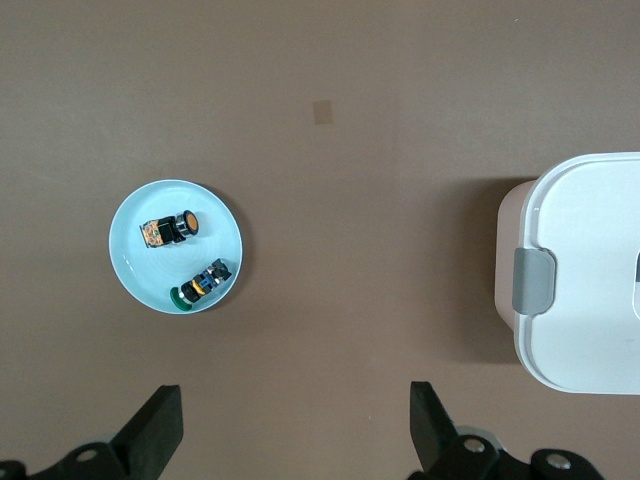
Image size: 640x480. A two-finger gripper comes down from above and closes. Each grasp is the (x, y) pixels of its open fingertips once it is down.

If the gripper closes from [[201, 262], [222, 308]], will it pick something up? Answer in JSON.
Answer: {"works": true}

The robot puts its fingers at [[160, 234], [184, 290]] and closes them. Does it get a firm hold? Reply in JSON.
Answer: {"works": false, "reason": "too_narrow"}

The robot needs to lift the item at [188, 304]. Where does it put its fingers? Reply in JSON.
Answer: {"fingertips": [[186, 272], [203, 315]]}

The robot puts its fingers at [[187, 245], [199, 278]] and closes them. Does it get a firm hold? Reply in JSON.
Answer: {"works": false, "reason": "misses"}

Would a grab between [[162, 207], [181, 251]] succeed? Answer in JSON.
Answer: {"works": true}

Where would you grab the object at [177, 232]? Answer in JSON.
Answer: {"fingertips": [[167, 209], [180, 249]]}

